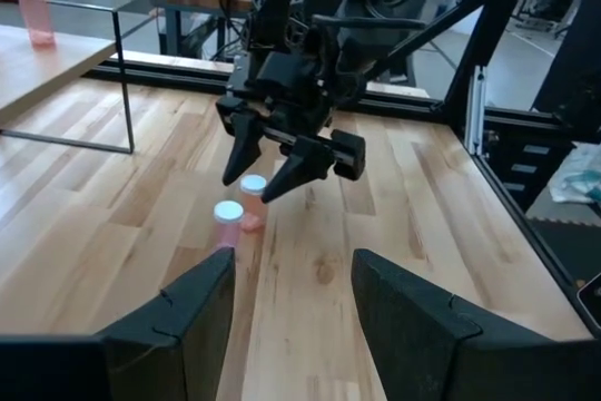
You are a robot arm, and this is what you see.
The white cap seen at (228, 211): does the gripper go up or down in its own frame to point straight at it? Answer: Down
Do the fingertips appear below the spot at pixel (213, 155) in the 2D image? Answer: Yes
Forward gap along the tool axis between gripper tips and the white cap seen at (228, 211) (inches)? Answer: 8.2 inches
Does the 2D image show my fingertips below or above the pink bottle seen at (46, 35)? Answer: Below
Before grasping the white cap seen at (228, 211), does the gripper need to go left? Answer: Yes
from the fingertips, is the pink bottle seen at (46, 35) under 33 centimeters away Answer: No
